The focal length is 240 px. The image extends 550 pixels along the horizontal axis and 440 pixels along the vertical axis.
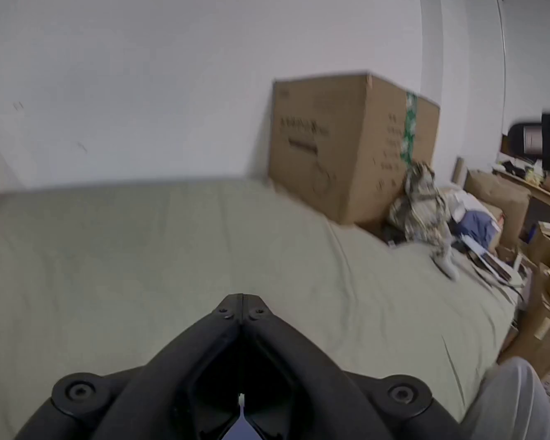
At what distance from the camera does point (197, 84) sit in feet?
2.859

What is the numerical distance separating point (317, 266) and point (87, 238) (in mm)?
580

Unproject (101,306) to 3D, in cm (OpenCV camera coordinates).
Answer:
(-29.5, 16.2, 32.0)

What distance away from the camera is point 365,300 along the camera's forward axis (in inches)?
18.19

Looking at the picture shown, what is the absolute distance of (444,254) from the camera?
66.3 cm

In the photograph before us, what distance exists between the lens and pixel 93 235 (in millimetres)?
487

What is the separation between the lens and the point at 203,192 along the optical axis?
0.887m

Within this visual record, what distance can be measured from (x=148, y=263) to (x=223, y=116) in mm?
782

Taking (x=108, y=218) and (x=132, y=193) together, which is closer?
(x=108, y=218)

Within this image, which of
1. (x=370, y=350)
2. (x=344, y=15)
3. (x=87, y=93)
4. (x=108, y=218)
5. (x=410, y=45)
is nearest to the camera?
(x=370, y=350)

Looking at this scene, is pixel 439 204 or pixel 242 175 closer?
pixel 439 204

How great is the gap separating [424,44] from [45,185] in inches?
100.13

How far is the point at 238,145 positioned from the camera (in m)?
1.079

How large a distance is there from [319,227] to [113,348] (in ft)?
2.062

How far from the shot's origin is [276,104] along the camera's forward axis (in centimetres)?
107.0

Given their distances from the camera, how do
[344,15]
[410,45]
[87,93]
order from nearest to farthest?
[87,93] < [344,15] < [410,45]

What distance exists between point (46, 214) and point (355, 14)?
68.56 inches

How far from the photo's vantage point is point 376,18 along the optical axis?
99.7 centimetres

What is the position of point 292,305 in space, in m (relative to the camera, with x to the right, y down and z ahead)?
(0.035, 0.162, 0.428)

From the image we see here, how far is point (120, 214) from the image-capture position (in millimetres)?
610

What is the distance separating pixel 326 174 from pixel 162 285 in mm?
727

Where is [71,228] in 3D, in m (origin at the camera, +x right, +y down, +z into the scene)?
(-0.551, 0.041, 0.481)

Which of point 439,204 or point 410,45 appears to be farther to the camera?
point 410,45
